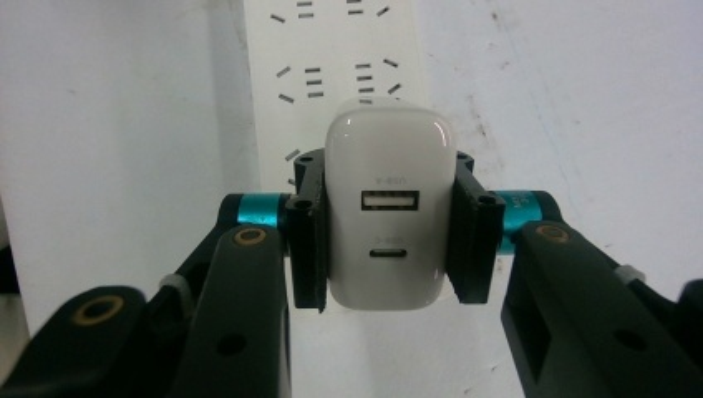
Where along the depth axis is the point at (637,378), counting from the camera? Give it in millimeters. A rough figure will do. Answer: About 45 mm
Of the point at (121,239) and the point at (367,110), which is a longer way from the camera? Answer: The point at (121,239)
which one closer to camera, the point at (261,211) or the point at (292,322)? Answer: The point at (261,211)
Measure the point at (121,239) to the point at (261,211), straight line. Give it in millimeters. A rough figure will do. Answer: About 142 mm
